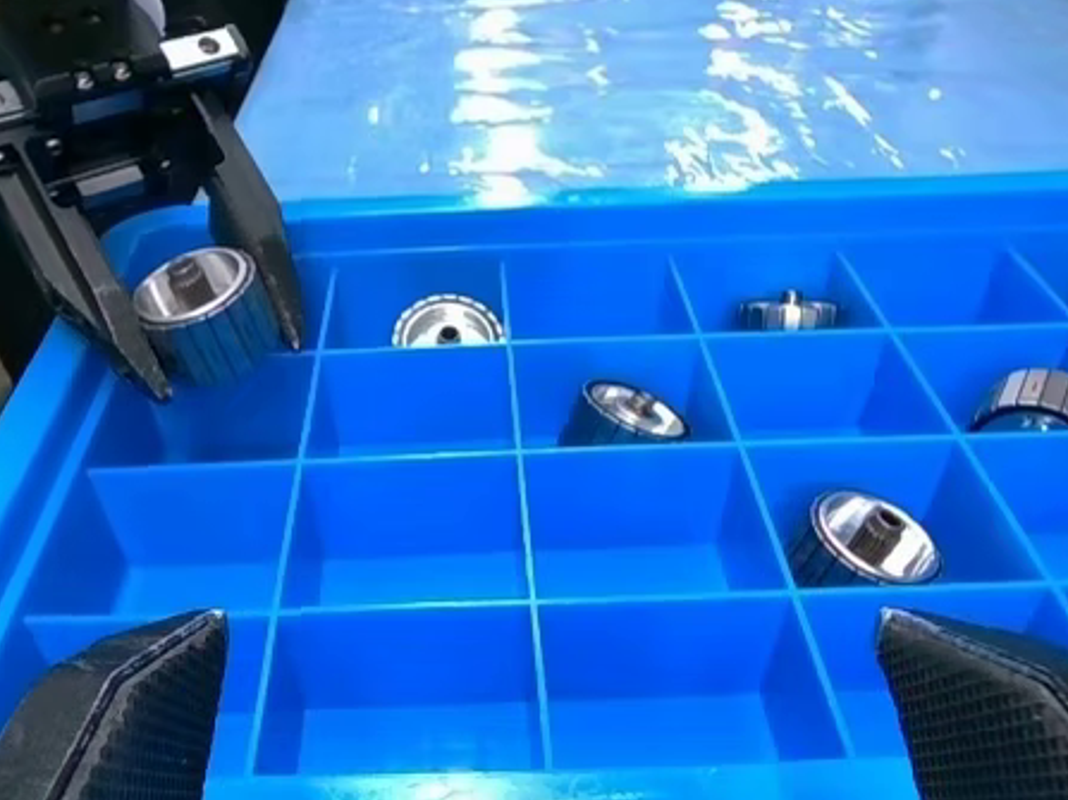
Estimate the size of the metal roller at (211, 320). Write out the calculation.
True span: about 3.4 cm
Edges: (179, 256), (239, 375)
Apparent span = sqrt((239 - 179)^2 + (375 - 256)^2) = 133 px
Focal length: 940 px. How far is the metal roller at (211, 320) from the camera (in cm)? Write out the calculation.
Depth = focal length * true span / apparent span = 940 * 3.4 / 133 = 24.0 cm
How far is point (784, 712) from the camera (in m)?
0.202
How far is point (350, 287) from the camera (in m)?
0.300
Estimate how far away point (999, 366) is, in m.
0.266
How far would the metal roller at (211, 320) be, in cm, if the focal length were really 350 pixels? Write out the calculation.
Depth = focal length * true span / apparent span = 350 * 3.4 / 133 = 8.9 cm
